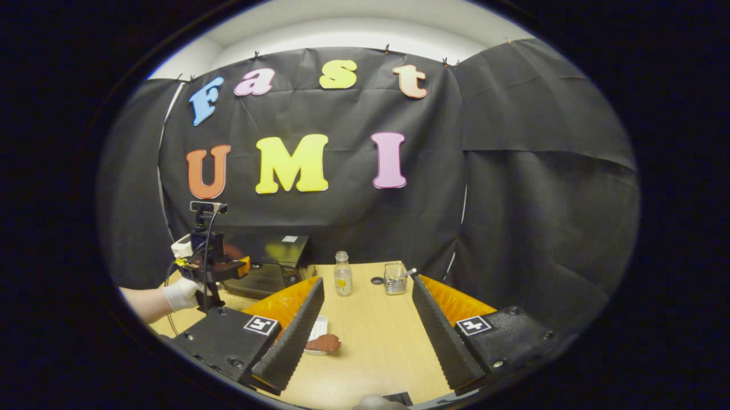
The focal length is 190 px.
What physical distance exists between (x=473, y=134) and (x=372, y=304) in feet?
3.279

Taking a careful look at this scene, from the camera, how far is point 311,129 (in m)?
0.763

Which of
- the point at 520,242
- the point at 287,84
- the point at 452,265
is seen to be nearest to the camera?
the point at 520,242

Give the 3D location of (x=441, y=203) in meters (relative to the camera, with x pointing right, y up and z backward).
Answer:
(0.395, 0.039, -0.903)

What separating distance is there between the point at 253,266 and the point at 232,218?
442mm

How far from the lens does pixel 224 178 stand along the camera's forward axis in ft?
2.255

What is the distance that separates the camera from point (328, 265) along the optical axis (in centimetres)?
78.8

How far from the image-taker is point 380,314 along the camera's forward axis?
48.6 cm

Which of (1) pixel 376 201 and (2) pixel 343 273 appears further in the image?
(1) pixel 376 201

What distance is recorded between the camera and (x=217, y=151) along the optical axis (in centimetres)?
64.8

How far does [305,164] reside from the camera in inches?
31.07

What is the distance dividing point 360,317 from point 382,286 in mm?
193

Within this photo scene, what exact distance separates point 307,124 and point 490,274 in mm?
1194

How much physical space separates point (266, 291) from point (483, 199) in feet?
3.347

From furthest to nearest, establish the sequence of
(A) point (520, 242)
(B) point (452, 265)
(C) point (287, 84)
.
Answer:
(B) point (452, 265) > (C) point (287, 84) > (A) point (520, 242)

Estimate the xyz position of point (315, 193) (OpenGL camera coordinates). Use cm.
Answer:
(-23.4, 8.2, -81.8)

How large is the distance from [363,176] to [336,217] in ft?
0.830

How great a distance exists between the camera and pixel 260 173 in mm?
741

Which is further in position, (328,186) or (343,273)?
(328,186)

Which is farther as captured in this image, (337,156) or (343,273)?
(337,156)

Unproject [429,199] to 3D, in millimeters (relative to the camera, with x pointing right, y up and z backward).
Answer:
(329, 59, -901)

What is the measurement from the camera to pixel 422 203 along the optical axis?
90.0 centimetres

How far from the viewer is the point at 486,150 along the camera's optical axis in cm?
69.6
